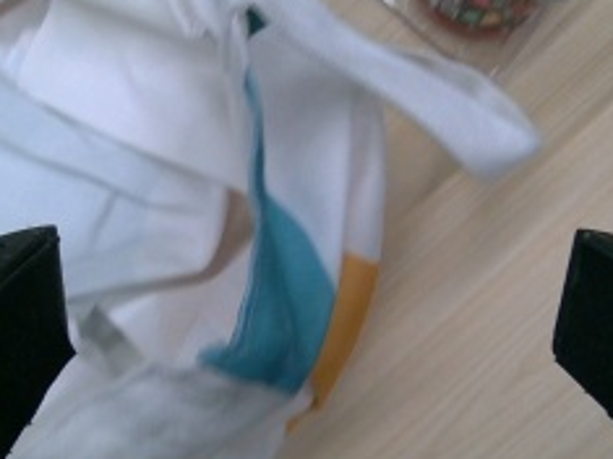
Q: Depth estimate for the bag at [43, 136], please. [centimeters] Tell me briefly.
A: I'd estimate 27.7 cm.
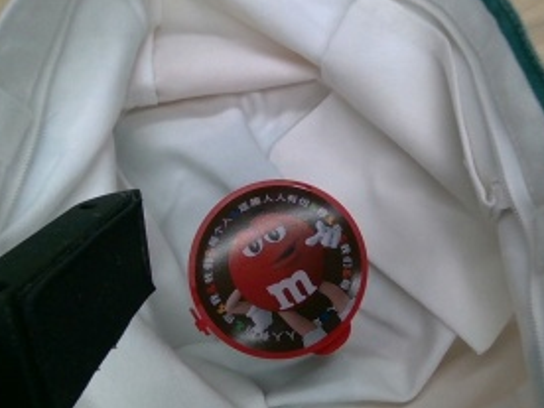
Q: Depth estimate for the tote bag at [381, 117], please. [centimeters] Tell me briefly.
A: I'd estimate 21.4 cm.
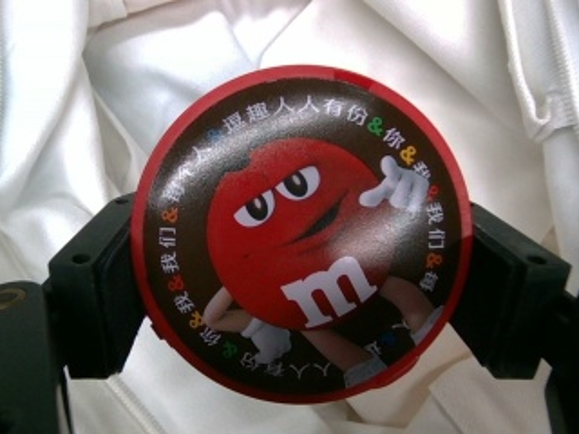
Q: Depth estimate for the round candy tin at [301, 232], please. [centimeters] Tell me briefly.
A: I'd estimate 7.4 cm.
